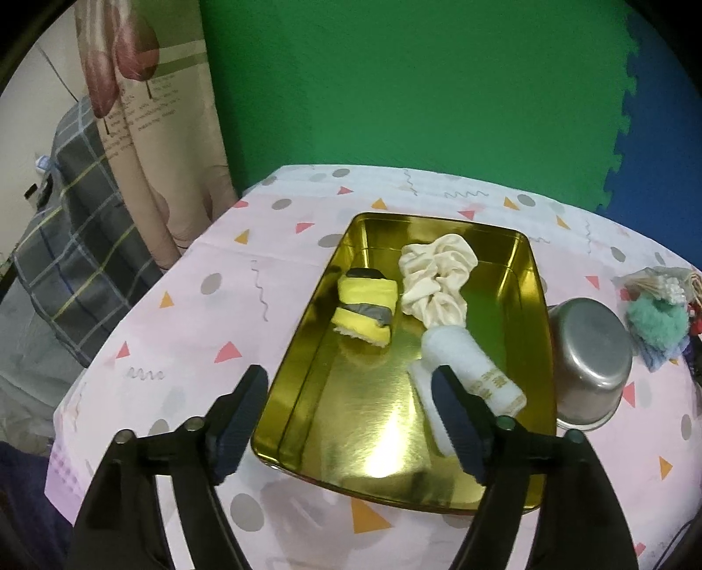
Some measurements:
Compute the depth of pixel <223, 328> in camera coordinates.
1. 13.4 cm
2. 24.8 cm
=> 2
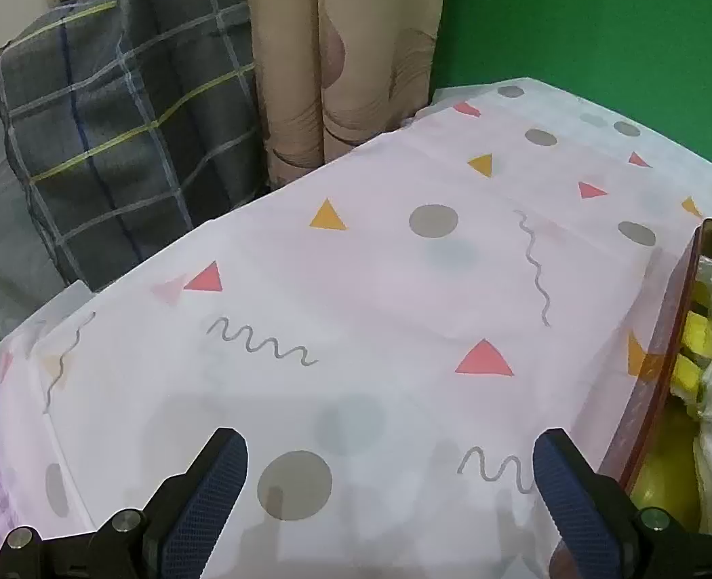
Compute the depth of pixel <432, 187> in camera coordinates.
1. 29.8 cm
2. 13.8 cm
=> 1
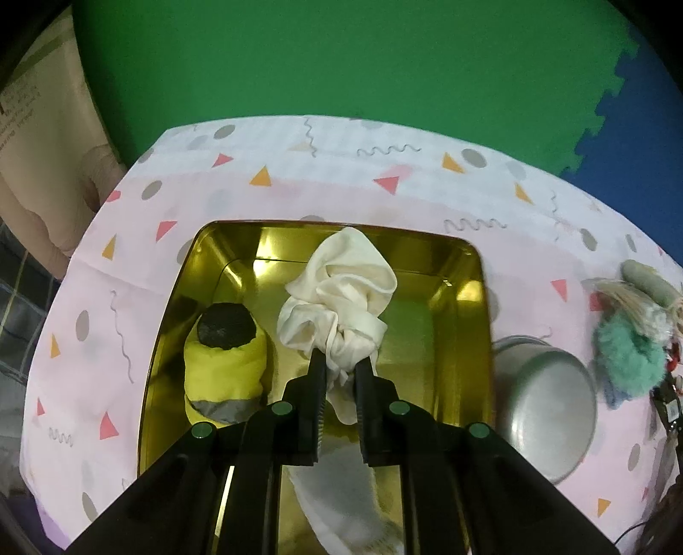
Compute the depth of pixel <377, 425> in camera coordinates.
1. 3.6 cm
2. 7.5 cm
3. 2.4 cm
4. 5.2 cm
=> 2
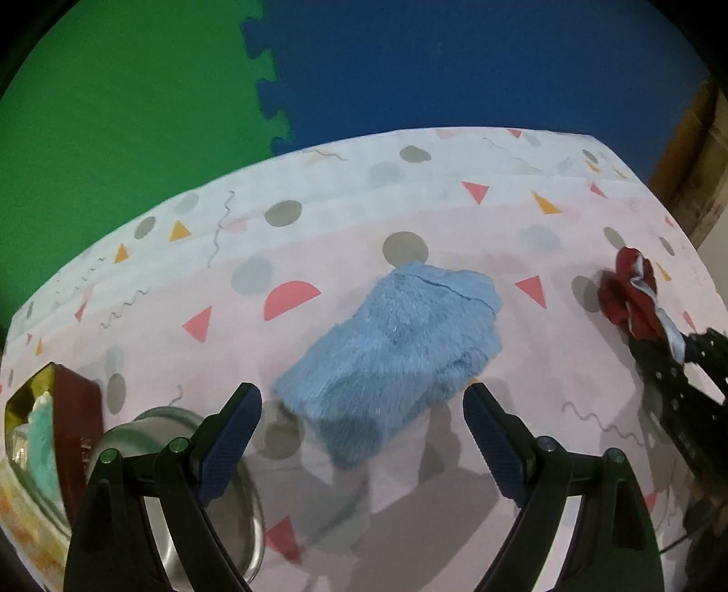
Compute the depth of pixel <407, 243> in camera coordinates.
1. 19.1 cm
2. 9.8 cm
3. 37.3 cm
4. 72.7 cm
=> 1
